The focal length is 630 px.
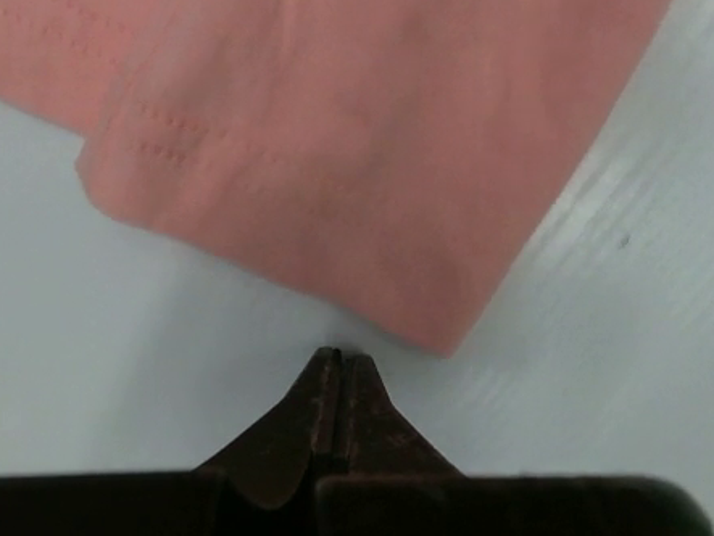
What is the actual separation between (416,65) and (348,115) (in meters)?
0.016

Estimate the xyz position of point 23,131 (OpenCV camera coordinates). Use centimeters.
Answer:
(-7.2, -3.0, 13.9)

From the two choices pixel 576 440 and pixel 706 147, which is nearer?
pixel 706 147

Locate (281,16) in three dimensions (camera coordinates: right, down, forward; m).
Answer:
(-0.014, -0.047, 0.121)

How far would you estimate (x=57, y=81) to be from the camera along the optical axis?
134 millimetres

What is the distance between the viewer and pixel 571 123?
124 mm

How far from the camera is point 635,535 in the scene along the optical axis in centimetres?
3.1

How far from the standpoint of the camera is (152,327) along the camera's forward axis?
152mm

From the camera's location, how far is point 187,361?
0.508ft

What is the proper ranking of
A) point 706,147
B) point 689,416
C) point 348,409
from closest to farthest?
point 348,409
point 706,147
point 689,416

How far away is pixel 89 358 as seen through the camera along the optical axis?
158mm

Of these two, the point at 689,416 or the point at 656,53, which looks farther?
the point at 689,416

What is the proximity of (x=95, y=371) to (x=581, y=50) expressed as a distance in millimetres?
133

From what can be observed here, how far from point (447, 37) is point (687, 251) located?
6.8cm

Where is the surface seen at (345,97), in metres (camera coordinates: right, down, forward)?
(-0.002, -0.033, 0.125)

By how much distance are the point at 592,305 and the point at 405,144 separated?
0.180 feet

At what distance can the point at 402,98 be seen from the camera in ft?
0.408

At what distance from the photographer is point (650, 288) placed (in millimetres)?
135

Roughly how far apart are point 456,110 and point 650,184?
4.3 centimetres

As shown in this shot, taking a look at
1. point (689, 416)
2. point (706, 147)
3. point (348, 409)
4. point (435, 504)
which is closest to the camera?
point (435, 504)

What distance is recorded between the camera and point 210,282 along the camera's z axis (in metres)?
0.147

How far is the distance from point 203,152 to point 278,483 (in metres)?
0.080
